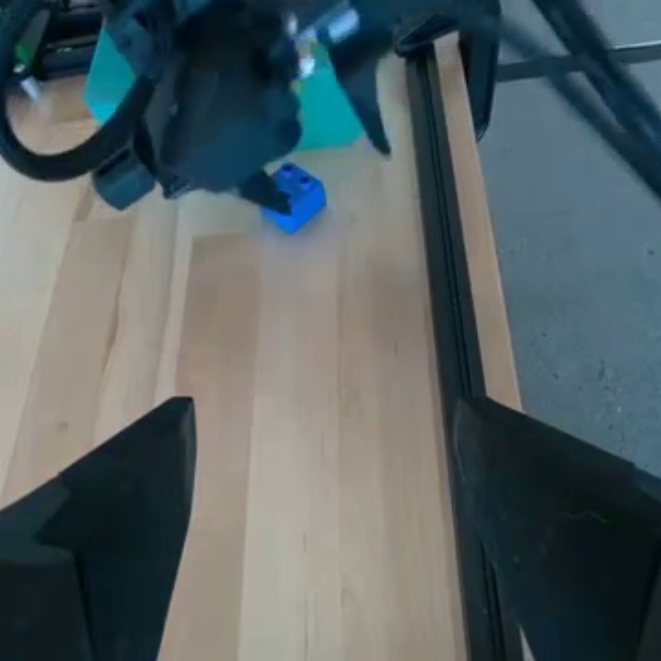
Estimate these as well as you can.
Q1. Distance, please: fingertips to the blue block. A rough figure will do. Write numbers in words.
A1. Twenty-eight centimetres

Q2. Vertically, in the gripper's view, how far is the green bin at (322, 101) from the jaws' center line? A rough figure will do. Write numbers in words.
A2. Six centimetres up

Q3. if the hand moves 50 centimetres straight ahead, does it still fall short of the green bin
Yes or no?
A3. No

